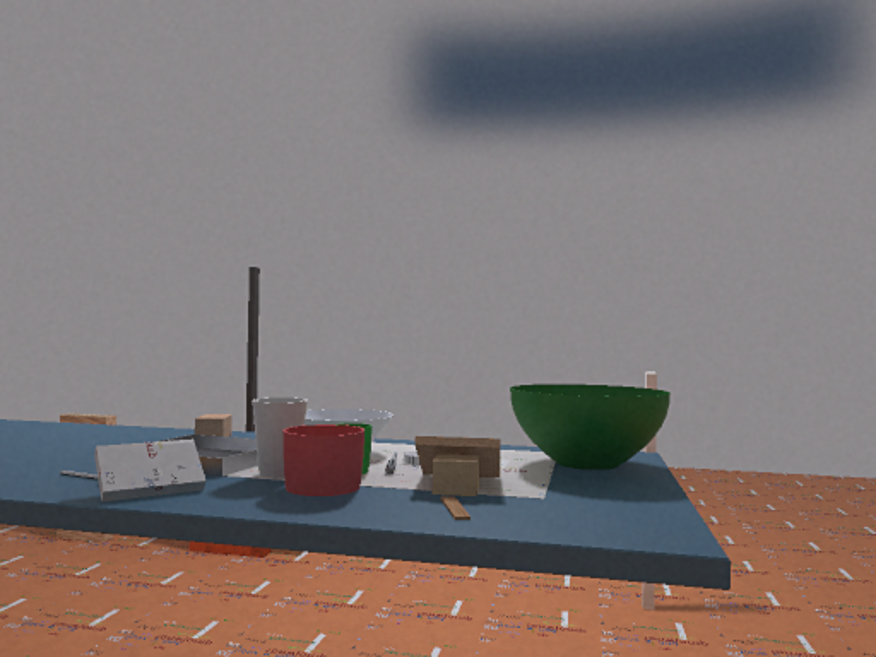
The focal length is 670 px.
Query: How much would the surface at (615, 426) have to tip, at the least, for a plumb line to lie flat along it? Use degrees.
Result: 24°
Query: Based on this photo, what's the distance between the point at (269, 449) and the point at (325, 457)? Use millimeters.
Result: 132 mm
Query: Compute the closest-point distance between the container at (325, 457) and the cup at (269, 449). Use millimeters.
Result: 19 mm
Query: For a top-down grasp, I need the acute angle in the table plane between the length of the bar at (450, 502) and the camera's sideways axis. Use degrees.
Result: 81°
